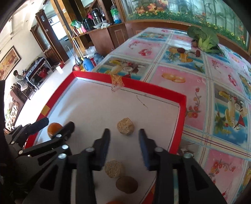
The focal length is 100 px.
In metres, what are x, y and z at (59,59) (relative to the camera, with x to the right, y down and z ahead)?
(-2.391, -1.723, 2.645)

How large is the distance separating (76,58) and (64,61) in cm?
131.5

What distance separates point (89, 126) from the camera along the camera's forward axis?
0.15 m

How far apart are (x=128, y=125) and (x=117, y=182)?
0.08 meters

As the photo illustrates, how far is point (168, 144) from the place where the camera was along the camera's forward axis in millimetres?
114

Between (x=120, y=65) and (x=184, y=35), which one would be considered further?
(x=184, y=35)

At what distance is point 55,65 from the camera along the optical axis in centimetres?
291.3

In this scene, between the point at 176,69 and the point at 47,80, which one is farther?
the point at 47,80

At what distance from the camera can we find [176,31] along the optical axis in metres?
0.35

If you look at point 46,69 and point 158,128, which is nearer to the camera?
point 158,128

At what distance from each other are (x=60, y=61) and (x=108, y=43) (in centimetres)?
272.4

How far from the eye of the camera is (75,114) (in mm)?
172

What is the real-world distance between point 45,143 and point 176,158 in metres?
0.14

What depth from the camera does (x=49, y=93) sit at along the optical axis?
1.83 metres

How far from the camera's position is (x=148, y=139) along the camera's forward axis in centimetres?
9.6

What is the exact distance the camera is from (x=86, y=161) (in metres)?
0.06

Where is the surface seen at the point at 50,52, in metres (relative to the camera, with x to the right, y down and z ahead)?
(-2.856, -2.061, 2.487)
